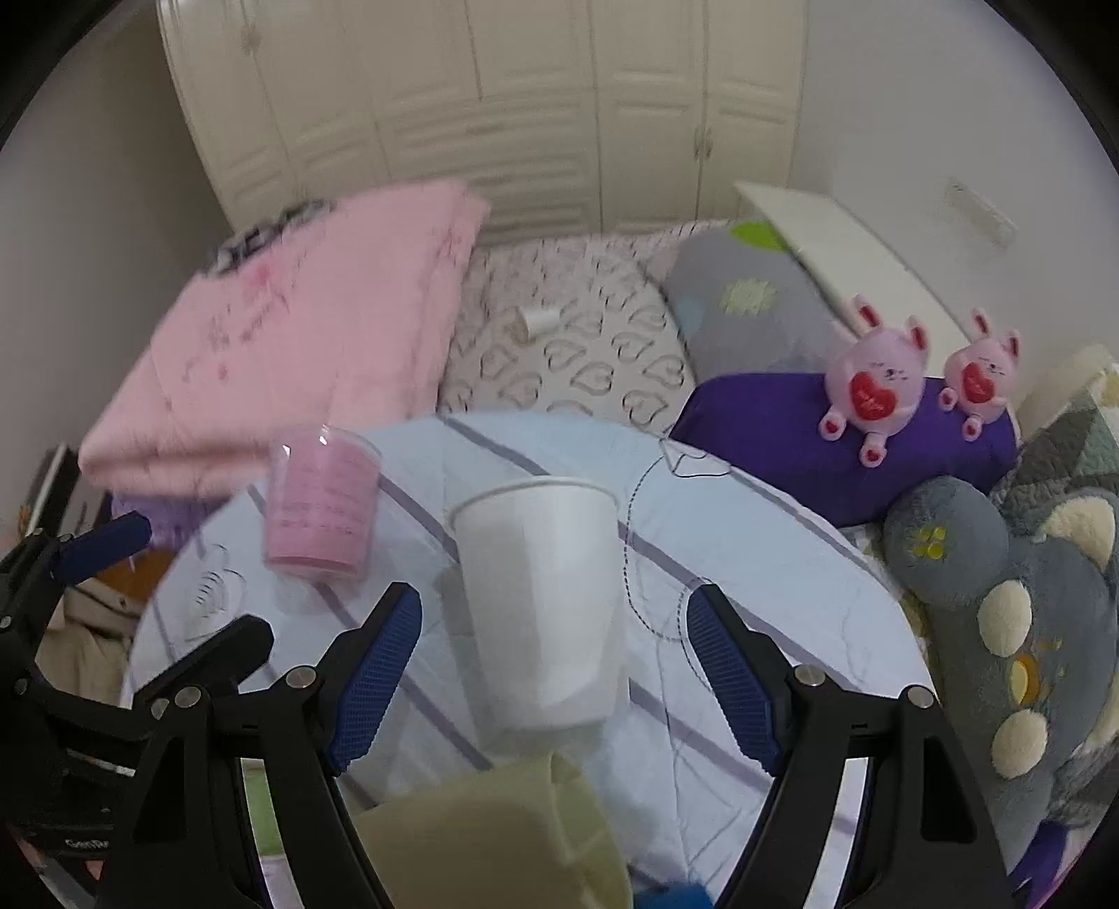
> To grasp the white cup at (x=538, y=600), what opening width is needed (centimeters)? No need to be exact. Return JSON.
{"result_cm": 6}
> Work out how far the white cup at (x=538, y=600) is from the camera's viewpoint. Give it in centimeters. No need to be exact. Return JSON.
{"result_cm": 15}
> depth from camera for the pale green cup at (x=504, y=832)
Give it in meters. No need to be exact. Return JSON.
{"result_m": 0.09}
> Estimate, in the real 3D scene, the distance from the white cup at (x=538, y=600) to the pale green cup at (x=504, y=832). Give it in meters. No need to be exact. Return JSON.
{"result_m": 0.08}
